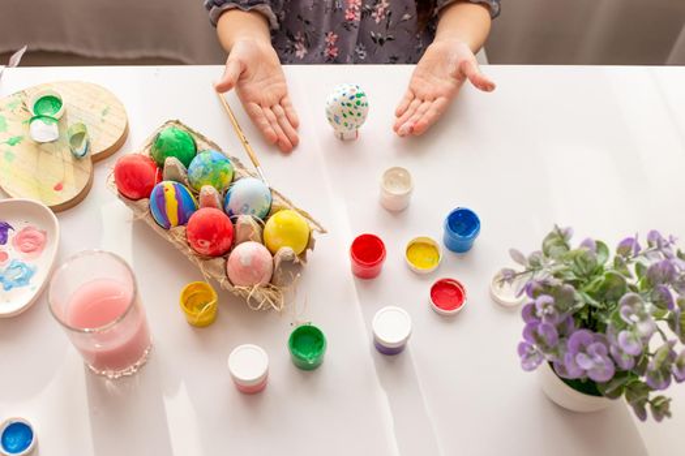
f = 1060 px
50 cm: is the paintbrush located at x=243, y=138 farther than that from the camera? yes
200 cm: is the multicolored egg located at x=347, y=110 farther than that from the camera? no
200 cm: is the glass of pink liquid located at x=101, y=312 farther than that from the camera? no
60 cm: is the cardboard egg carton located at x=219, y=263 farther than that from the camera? yes
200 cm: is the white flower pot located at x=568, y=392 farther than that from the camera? no
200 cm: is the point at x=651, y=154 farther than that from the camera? no
